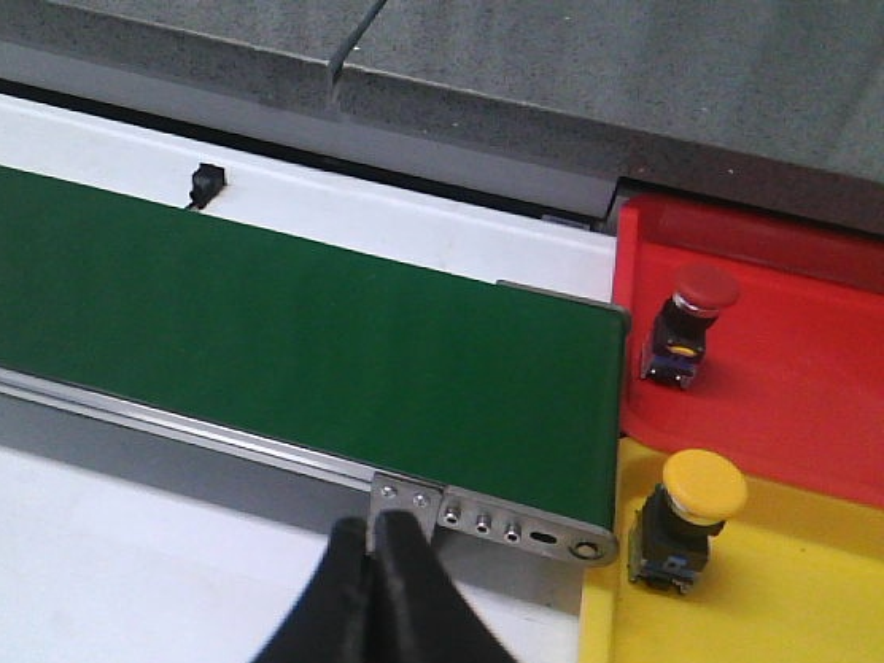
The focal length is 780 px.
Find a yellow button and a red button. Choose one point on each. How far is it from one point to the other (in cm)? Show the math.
Yellow button: pixel (705, 485), depth ≈ 35.7 cm
Red button: pixel (705, 285), depth ≈ 45.8 cm
Difference in the image plane ≈ 11.0 cm
Depth difference = 45.8 − 35.7 = 10.1 cm
Total distance = √(difference in the image plane² + depth difference²) = √(11.0² + 10.1²) = 14.9 cm
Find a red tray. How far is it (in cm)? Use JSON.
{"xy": [786, 393], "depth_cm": 50.8}
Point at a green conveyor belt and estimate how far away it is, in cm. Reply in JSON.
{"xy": [395, 366], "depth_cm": 40.8}
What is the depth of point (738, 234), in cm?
58.5
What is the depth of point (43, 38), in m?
0.632
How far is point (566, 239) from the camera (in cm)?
61.0
